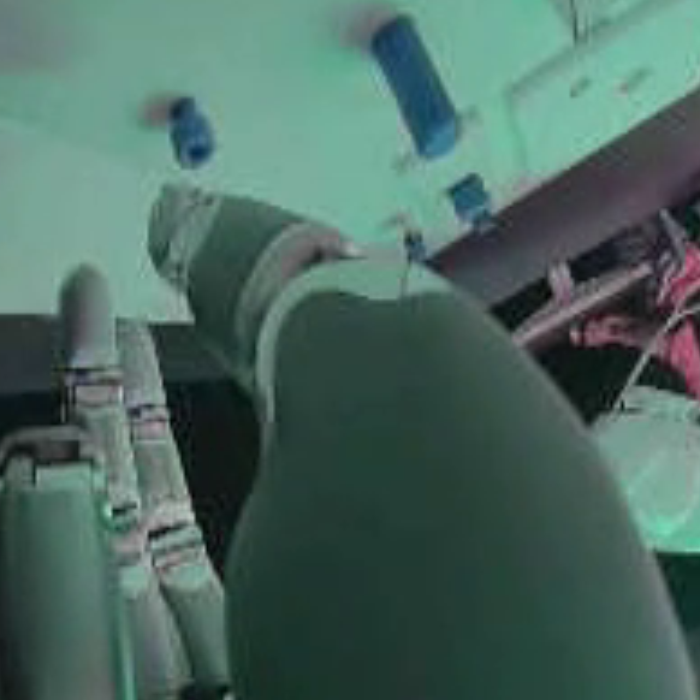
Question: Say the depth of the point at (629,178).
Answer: 48.0 centimetres

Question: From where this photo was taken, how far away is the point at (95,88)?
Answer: 12.7 centimetres

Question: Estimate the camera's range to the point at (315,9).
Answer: 14.6 centimetres

